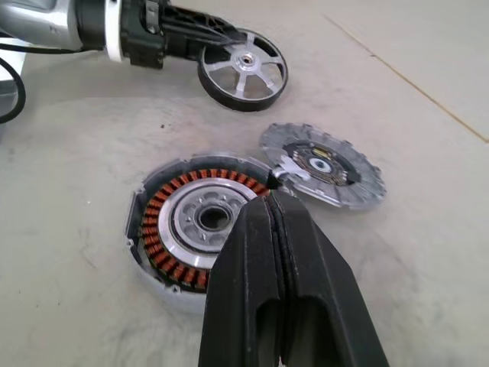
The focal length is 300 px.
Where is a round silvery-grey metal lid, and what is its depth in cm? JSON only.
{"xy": [344, 180], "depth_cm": 20.3}
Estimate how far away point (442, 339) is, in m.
0.147
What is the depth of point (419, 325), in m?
0.151
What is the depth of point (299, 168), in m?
0.189
